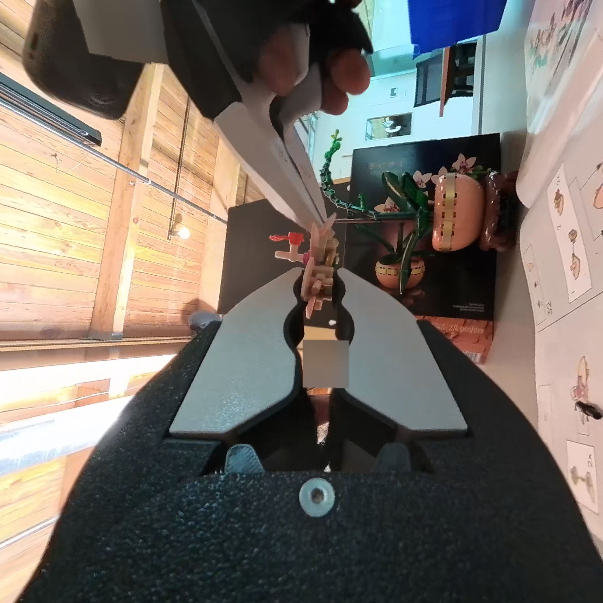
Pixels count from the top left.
The camera depth at the surface at (407, 321) is 92 millimetres.
Measured from the camera, the surface at (436, 345) is 83 millimetres away.
The distance between the camera and the surface at (77, 201) comes out to 2506 millimetres.
Seen from the camera, the surface at (43, 83) lies at a depth of 150 millimetres.
